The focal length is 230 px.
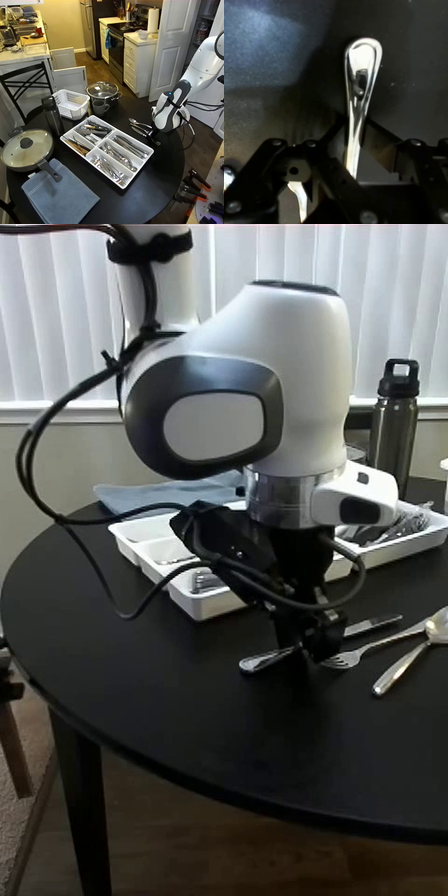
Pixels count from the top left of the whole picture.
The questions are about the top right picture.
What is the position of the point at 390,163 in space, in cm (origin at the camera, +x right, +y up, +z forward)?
(2.5, -2.4, 10.9)

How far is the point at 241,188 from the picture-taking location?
8.8cm

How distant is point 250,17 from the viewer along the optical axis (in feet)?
0.41

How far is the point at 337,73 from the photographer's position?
14.9cm

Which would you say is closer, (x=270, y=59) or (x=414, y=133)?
(x=270, y=59)

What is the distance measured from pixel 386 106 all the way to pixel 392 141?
4.2 cm

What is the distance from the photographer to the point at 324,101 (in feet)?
0.51

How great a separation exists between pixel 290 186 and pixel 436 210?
0.186 ft

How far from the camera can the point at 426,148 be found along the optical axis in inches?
4.85

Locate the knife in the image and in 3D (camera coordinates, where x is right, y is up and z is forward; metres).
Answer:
(362,71), at (0.016, 0.025, 0.145)

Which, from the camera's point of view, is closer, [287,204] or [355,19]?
[287,204]

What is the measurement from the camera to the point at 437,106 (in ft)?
0.57

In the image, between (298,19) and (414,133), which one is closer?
(298,19)

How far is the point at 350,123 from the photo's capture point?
15.9 centimetres

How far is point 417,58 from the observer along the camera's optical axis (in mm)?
155

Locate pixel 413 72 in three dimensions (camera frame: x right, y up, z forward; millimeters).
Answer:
(52, 27, 159)

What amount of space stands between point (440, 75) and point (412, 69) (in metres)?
0.02

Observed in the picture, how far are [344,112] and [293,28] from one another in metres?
0.07
